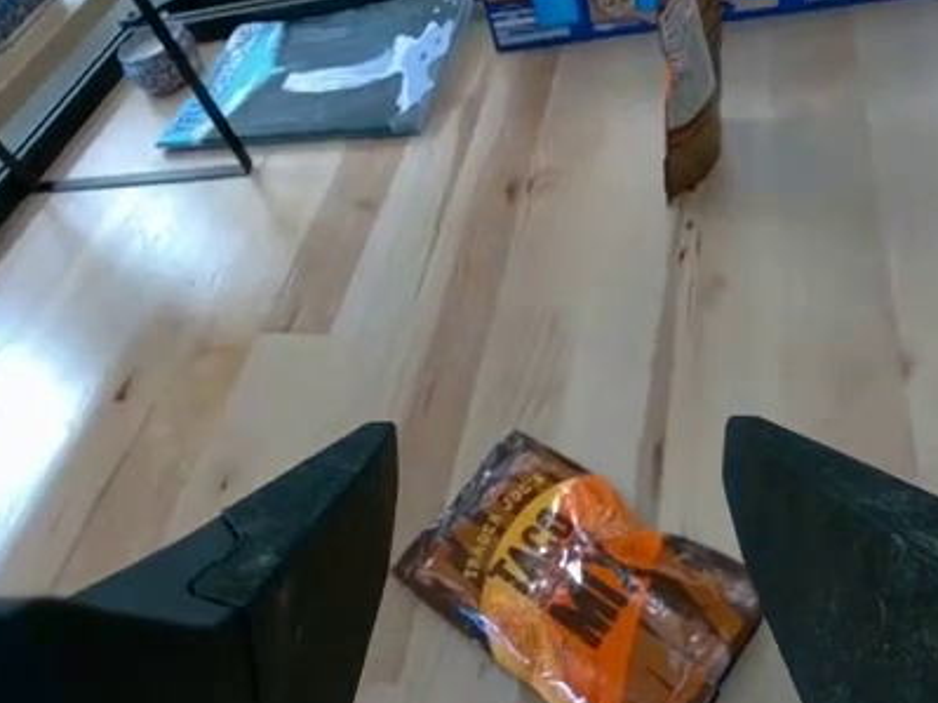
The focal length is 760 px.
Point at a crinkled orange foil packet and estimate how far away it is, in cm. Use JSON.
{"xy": [584, 614], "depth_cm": 25.7}
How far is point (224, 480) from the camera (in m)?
0.356
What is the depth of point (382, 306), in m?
0.403
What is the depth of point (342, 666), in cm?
8.1
